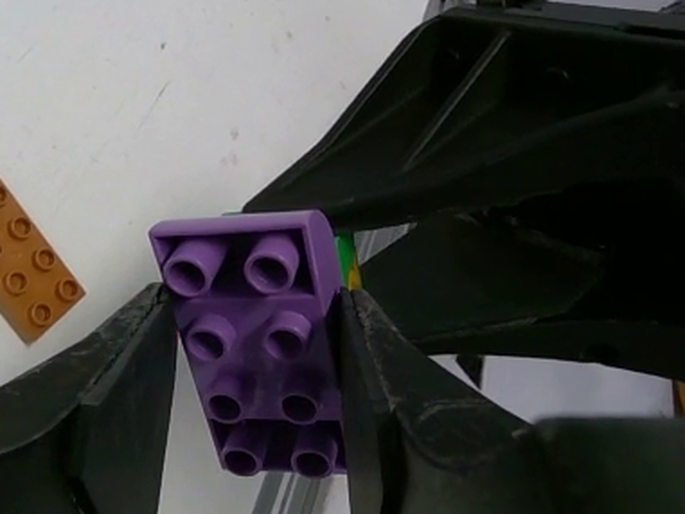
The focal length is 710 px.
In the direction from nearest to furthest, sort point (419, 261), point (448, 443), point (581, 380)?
point (448, 443)
point (419, 261)
point (581, 380)

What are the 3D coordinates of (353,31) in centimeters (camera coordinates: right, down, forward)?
(0.8, -16.9, 52.2)

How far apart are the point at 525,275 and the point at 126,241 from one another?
20.5 centimetres

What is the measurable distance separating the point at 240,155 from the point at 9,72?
0.138m

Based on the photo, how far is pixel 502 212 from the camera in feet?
0.675

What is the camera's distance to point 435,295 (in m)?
0.188

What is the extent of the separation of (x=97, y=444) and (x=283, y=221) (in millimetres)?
60

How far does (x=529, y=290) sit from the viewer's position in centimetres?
18.5

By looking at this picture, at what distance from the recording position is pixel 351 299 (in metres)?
0.135

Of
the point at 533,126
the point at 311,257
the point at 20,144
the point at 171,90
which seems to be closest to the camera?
the point at 311,257

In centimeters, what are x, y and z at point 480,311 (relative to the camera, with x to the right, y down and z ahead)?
(3.4, 1.4, 18.1)

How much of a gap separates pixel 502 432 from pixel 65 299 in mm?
249

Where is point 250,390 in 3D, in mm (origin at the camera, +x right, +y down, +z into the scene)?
(-19, 28, 149)

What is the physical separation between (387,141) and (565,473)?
0.452ft

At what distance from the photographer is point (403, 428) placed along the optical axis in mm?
77

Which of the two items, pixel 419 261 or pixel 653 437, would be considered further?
pixel 419 261

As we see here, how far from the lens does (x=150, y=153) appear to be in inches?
13.81

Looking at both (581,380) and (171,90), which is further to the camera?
(581,380)

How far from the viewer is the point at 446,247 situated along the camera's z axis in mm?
204

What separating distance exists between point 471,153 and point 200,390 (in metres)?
0.079

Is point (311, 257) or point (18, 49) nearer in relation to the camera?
point (311, 257)

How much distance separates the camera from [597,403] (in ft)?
2.189

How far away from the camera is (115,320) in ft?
0.388
